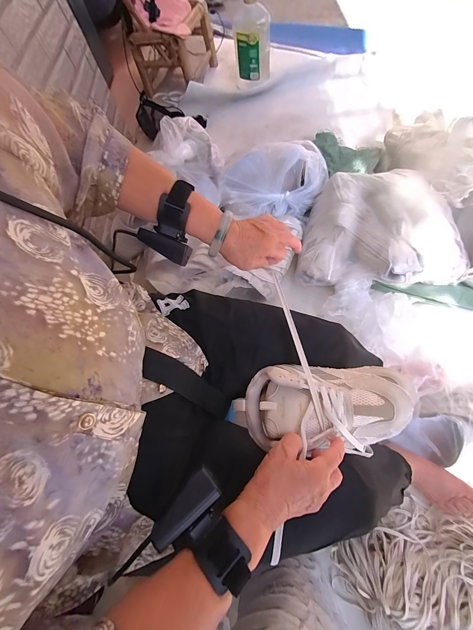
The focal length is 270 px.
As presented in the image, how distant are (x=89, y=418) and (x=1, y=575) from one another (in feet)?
0.28

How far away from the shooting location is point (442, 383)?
0.61m

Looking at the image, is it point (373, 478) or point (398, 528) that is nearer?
point (373, 478)

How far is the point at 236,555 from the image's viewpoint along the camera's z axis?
0.21 m

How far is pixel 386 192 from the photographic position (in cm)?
75.7

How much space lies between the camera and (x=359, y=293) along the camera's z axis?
31.50 inches

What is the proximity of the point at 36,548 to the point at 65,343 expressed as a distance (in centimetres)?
11.5

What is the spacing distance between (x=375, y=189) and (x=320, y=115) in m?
0.78

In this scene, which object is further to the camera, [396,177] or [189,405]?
[396,177]

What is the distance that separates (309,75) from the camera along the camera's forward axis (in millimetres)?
1404

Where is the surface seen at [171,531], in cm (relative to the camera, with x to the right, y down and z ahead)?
(-5.7, 19.2, 23.2)

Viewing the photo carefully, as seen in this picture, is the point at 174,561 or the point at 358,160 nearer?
the point at 174,561

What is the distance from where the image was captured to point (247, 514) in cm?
23.6

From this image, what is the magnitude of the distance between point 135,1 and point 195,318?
5.715 ft

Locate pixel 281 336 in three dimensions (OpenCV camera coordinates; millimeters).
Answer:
(70, 33, 398)

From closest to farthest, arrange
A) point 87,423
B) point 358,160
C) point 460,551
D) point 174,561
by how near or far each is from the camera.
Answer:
point 87,423 → point 174,561 → point 460,551 → point 358,160

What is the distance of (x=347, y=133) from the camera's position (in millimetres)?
1233

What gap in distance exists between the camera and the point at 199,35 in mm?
1508

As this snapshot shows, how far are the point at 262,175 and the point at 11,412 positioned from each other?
85.6 cm

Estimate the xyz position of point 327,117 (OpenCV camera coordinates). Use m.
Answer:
(0.435, -0.924, 1.266)

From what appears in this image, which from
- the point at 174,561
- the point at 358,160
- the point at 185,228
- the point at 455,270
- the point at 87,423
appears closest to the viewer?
the point at 87,423

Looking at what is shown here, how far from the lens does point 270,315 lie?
428mm

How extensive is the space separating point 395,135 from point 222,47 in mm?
1325
